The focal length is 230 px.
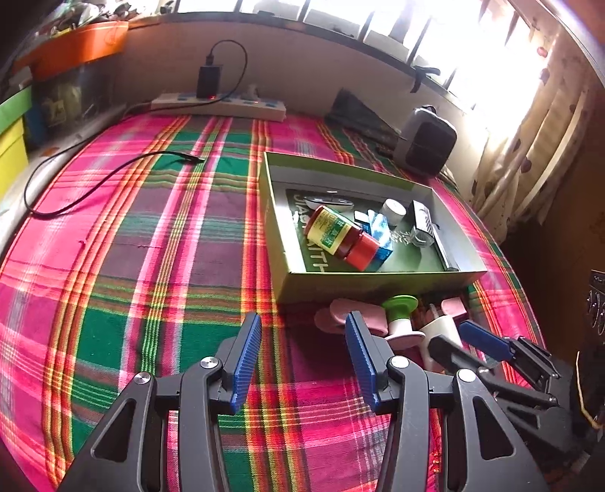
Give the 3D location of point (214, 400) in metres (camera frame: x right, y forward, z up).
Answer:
(-0.029, 0.062, -0.047)

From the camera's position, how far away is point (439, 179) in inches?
18.42

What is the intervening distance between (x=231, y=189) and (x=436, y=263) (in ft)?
0.774

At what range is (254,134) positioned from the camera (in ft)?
1.007

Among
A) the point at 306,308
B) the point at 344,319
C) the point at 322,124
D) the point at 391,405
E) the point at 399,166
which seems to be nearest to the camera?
the point at 391,405

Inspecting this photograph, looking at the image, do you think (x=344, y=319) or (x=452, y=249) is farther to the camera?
(x=452, y=249)

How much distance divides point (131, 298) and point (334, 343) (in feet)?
0.456

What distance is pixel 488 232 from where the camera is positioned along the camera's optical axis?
1.241ft

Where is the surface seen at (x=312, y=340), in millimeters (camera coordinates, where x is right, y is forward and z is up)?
(7, 144, -53)

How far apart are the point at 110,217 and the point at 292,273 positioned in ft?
0.558

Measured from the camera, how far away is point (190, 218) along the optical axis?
0.177m

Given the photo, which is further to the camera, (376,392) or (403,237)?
(403,237)

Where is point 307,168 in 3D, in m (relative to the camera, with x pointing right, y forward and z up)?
(0.006, 0.234, 0.093)

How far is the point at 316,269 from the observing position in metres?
0.178

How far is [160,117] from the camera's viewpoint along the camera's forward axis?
29.6cm

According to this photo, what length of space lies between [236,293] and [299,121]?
0.396 m

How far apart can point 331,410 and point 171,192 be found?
0.725 ft

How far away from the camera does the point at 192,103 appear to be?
1.011ft

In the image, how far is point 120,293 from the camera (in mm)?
120

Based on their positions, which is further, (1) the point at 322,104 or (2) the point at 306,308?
(1) the point at 322,104

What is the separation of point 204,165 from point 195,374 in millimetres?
223

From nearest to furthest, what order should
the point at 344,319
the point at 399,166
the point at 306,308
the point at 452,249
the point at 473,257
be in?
the point at 344,319 → the point at 306,308 → the point at 473,257 → the point at 452,249 → the point at 399,166

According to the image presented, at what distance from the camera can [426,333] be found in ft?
0.477
